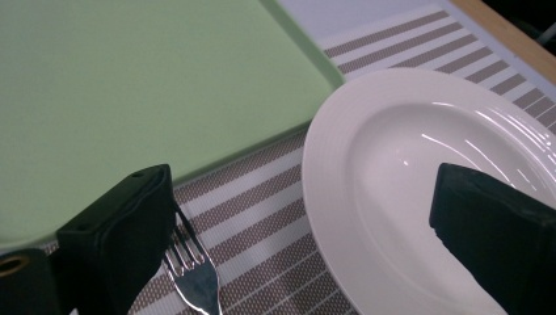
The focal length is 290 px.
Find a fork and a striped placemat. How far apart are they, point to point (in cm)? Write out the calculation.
Fork: at (190, 265), depth ~ 16.3 cm
Striped placemat: at (240, 202), depth ~ 19.0 cm
Difference across the image ~ 4.1 cm
Depth difference = 19.0 - 16.3 = 2.7 cm
Distance = sqrt(difference across the image**2 + depth difference**2) = sqrt(4.1**2 + 2.7**2) = 4.9 cm
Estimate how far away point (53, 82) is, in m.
0.211
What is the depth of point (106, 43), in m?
0.238
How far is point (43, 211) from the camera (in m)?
0.168
